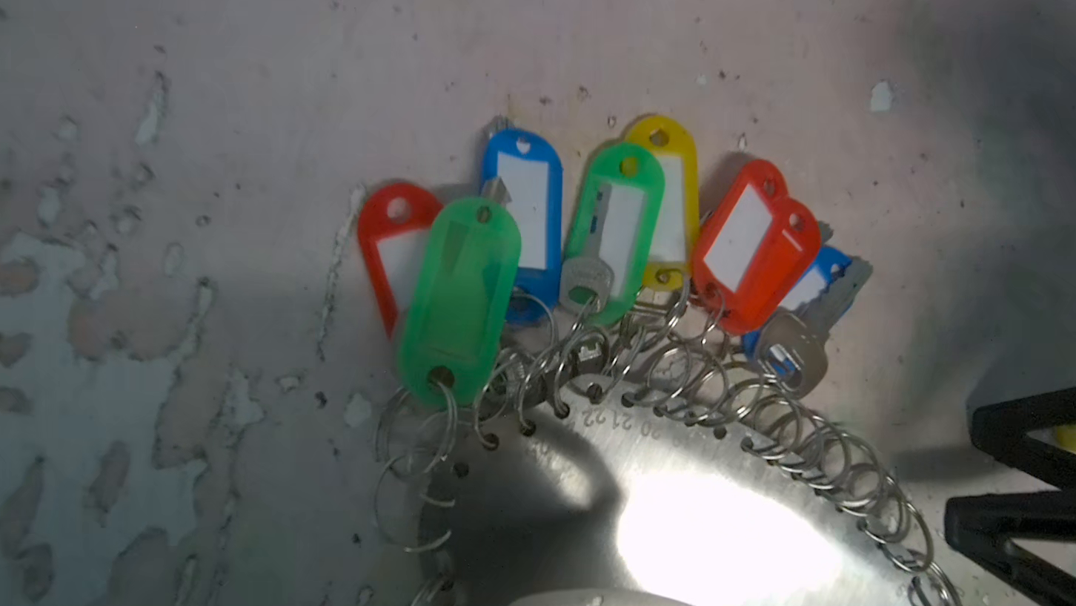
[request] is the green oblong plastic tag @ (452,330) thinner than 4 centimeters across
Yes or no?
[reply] yes
